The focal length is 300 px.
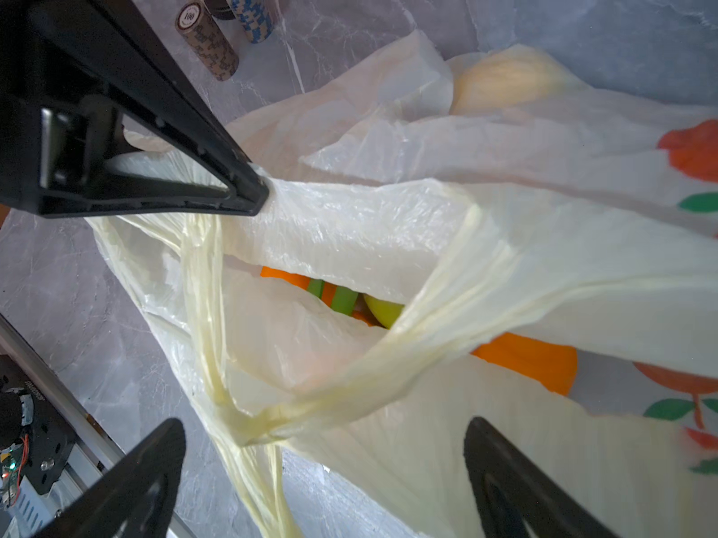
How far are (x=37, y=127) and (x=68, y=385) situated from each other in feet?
1.36

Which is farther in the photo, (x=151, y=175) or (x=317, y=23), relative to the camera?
(x=317, y=23)

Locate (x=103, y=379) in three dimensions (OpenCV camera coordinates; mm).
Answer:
(-303, 124, 326)

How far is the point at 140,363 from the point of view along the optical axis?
1.042ft

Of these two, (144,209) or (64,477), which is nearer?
(144,209)

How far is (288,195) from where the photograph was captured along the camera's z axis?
12.3cm

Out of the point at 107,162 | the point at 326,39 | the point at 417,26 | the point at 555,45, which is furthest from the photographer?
the point at 326,39

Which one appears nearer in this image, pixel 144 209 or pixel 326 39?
pixel 144 209

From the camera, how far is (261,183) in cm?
12.0

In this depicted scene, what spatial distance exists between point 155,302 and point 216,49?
12.67 inches

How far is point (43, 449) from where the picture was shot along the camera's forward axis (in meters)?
0.32

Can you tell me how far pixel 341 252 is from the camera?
127mm

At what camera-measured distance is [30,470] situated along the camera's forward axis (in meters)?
0.32

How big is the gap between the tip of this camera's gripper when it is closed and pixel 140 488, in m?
0.05

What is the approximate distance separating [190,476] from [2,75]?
1.072 ft

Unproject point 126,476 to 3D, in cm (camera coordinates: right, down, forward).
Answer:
(-5.4, 4.5, 6.5)

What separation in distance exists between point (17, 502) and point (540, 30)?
727mm

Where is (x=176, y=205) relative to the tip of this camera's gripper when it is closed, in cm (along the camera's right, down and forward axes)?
(-6.2, -7.2, 1.9)

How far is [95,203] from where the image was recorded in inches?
3.90

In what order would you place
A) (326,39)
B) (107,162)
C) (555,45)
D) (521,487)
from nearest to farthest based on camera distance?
(521,487) < (107,162) < (555,45) < (326,39)

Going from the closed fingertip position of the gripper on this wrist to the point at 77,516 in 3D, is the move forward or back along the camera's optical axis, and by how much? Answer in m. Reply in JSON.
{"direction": "back", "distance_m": 0.040}

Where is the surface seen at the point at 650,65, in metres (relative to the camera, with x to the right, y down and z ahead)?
(0.219, -0.145, 0.254)

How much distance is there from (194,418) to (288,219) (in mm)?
265

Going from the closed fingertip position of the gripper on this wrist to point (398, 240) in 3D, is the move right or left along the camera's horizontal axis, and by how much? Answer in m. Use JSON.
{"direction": "right", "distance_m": 0.027}

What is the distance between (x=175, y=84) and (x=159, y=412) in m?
0.33

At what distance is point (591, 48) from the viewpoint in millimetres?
267

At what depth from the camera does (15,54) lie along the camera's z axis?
6.5 centimetres
